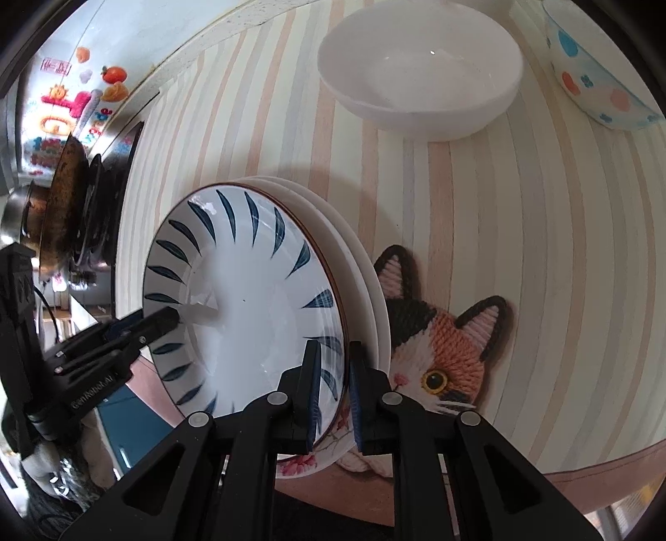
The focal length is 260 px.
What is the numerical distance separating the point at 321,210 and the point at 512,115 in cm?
14.5

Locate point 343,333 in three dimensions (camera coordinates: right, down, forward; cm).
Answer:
(0.6, 2.2, 11.2)

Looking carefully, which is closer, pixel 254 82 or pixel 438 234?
pixel 438 234

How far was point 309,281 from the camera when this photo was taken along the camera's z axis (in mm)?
133

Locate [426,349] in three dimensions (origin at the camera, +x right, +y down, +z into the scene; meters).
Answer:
(0.056, 0.039, 0.139)

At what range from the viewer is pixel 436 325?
137mm

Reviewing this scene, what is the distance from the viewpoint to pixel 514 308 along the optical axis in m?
0.118

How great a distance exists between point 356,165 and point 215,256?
111 millimetres

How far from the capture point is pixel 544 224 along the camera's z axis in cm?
10.9

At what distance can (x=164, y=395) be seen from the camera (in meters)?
0.253

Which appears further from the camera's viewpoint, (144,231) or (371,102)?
(144,231)

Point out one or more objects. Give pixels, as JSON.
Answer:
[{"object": "spotted bowl", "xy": [595, 83]}]

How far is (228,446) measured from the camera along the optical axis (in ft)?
0.206

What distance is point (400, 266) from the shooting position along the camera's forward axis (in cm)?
14.5

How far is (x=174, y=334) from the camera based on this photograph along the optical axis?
0.176 meters

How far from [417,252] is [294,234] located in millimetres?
70

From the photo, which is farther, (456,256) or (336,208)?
(336,208)

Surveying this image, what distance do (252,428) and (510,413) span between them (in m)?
0.150
